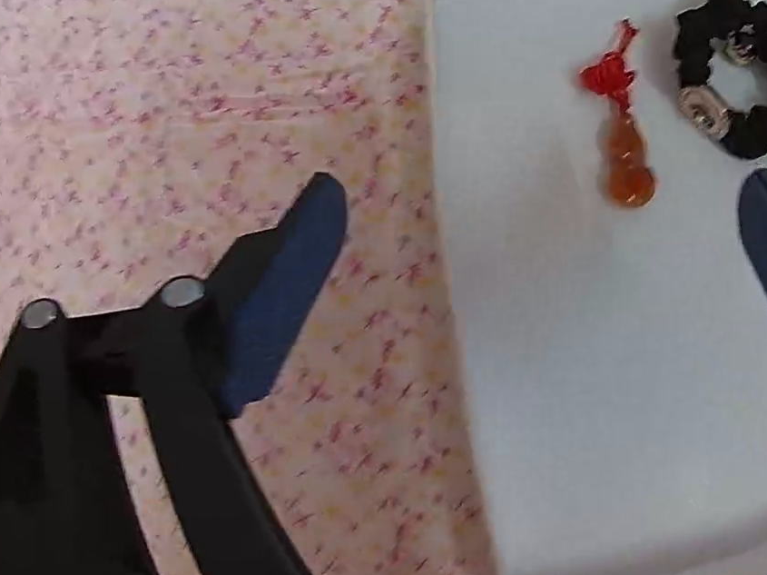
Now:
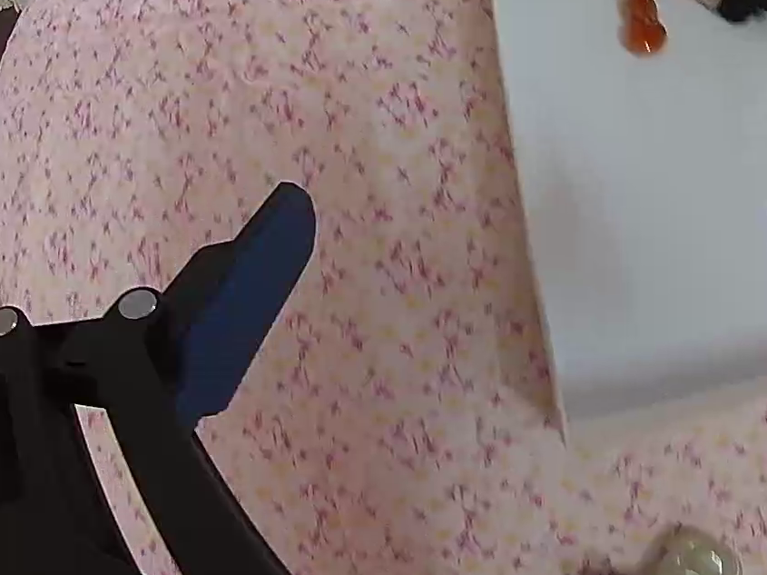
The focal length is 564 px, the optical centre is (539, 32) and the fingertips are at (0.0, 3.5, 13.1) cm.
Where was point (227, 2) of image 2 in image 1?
[138, 109]
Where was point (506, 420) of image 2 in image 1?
out of view
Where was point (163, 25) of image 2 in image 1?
[74, 133]
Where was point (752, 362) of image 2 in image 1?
[715, 546]
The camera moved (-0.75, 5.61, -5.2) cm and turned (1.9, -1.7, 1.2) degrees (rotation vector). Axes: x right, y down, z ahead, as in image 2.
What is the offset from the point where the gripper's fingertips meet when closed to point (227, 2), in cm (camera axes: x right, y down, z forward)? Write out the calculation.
Match in image 1: (138, 109)
Lens distortion: too large to triangulate
Depth ≈ 24.2 cm
Right of the camera ≈ -15.1 cm
Down from the camera ≈ -1.5 cm
Offset = (right, down, depth) - fingertips = (-15.1, -1.5, 24.2) - (0.0, 3.5, 13.1) = (-15.1, -5.0, 11.1) cm
Between the fingers? no
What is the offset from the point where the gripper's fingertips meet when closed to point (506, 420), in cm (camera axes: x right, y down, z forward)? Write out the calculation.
Match in image 1: out of view, so can't triangulate
Depth ≈ 15.6 cm
Right of the camera ≈ -1.1 cm
Down from the camera ≈ 13.0 cm
Offset = (right, down, depth) - fingertips = (-1.1, 13.0, 15.6) - (0.0, 3.5, 13.1) = (-1.1, 9.5, 2.5) cm
Between the fingers? no
